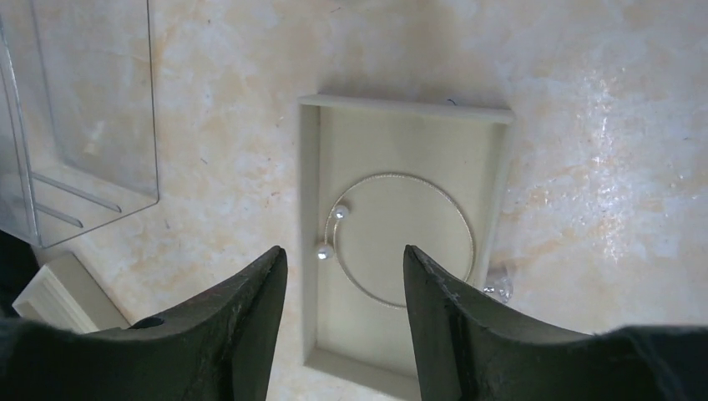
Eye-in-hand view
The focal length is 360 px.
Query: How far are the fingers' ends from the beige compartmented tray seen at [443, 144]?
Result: 12.2 centimetres.
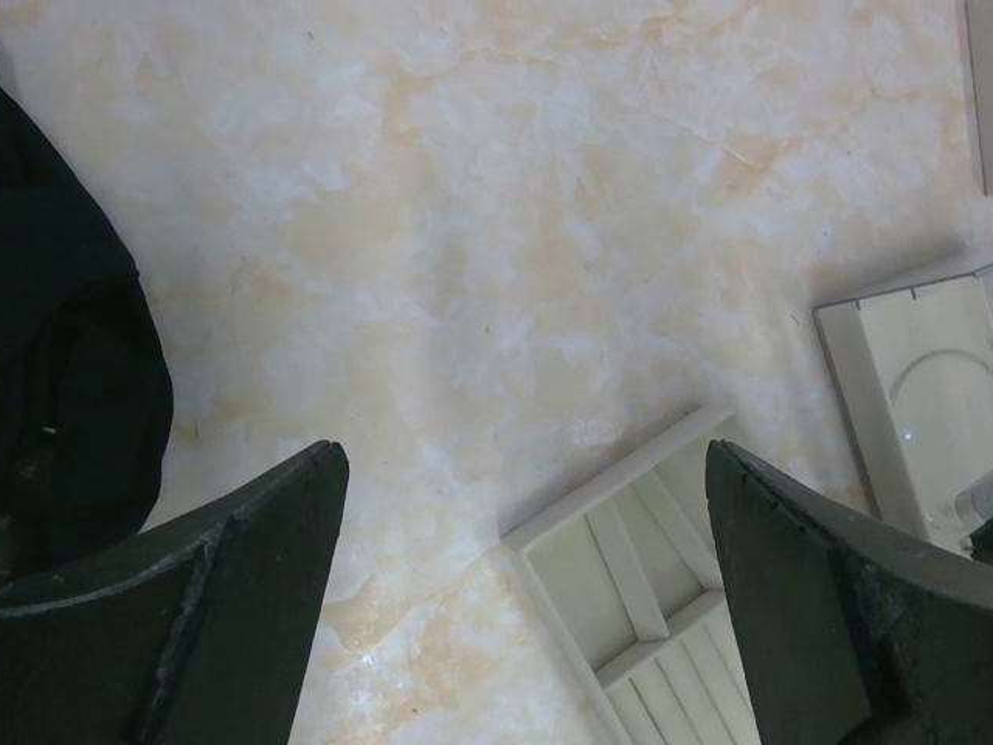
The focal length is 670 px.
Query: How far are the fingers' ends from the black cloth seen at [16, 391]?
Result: 19.3 centimetres.
